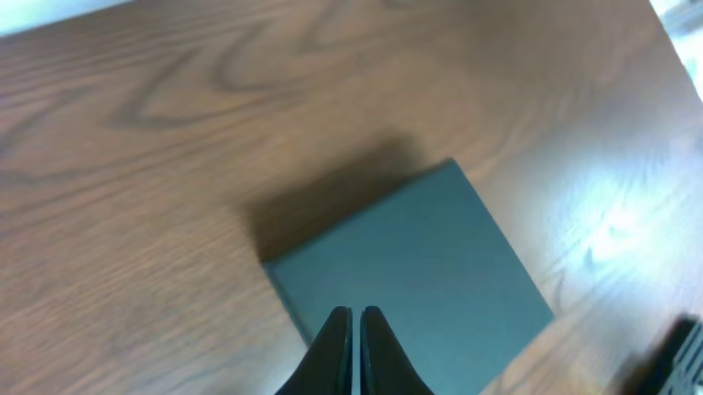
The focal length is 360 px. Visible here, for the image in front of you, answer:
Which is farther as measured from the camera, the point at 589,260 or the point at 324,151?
the point at 589,260

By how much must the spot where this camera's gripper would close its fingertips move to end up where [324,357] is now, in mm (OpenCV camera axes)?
(-5, -5, -30)

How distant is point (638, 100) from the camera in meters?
0.605

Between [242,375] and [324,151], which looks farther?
[324,151]

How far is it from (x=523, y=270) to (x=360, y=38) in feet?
1.050

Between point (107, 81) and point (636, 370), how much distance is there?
752 mm

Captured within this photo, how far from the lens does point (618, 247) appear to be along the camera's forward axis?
0.533 meters

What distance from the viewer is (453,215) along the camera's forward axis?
1.105 ft

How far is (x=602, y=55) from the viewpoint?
589 mm

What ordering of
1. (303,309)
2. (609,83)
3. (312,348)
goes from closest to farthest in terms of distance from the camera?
1. (312,348)
2. (303,309)
3. (609,83)

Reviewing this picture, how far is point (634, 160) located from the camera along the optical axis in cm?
57.7

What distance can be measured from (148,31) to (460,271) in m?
0.381

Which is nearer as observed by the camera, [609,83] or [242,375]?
[242,375]

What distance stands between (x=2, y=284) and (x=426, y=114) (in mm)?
442

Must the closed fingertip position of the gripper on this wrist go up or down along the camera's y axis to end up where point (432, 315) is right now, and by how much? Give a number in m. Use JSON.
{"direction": "down", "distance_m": 0.070}

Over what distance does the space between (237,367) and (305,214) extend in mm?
158

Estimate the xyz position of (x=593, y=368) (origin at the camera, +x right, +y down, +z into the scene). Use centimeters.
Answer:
(32.6, 23.2, 48.1)

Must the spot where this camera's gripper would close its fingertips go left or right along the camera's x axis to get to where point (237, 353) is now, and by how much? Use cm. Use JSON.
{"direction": "left", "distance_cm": 10.9}

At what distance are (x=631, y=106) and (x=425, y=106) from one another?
40.6cm

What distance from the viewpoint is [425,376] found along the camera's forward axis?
0.998 feet

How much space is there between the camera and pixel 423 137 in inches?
17.37

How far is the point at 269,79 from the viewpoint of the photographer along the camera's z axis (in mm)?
384

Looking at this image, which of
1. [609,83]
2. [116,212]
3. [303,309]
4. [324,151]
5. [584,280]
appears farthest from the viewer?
[609,83]

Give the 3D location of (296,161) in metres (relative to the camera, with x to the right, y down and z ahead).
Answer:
(-0.062, -0.039, 0.380)

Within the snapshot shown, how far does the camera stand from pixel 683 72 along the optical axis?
665 mm

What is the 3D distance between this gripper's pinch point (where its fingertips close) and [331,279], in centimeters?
19.8

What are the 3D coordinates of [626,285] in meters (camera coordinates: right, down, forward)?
(0.407, 0.131, 0.527)
